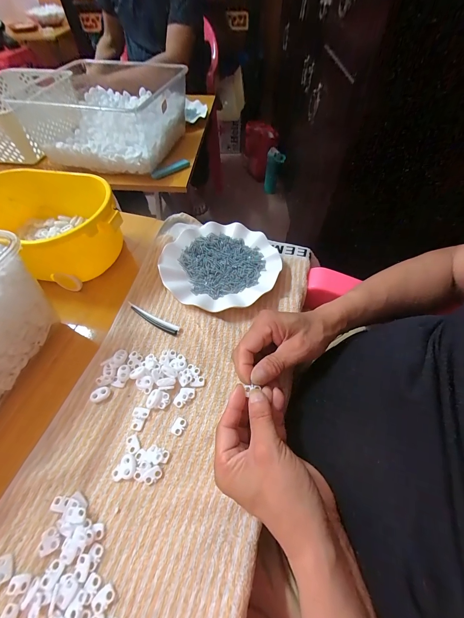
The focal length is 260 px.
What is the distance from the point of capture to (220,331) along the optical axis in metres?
0.359

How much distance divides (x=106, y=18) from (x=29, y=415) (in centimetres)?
145.7

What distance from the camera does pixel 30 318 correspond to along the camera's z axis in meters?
0.316

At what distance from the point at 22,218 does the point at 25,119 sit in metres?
0.288

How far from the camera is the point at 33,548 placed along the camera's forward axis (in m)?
0.238

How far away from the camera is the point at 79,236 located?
0.340 metres

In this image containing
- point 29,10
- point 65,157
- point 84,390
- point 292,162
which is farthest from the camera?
point 29,10

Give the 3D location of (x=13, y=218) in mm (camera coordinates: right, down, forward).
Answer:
(-387, -160, 462)

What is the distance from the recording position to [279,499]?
0.635ft

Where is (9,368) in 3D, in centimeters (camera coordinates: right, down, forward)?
(-25.8, 6.9, 30.2)

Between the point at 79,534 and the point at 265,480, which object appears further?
the point at 79,534

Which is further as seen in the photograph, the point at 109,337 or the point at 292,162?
the point at 292,162

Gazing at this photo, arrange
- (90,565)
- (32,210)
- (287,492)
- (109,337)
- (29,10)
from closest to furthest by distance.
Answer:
1. (287,492)
2. (90,565)
3. (109,337)
4. (32,210)
5. (29,10)

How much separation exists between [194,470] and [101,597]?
115mm

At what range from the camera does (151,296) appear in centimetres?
40.1

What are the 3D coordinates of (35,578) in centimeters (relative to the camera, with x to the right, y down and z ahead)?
(-17.0, 23.2, 22.5)

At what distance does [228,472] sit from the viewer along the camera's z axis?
0.225m

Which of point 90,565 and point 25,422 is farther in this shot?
point 25,422

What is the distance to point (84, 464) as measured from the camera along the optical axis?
27.6cm

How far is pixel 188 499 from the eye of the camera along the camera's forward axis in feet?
0.840

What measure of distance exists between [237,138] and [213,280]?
1.669 m

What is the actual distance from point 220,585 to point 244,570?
0.023 metres

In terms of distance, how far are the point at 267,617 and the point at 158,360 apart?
0.921ft
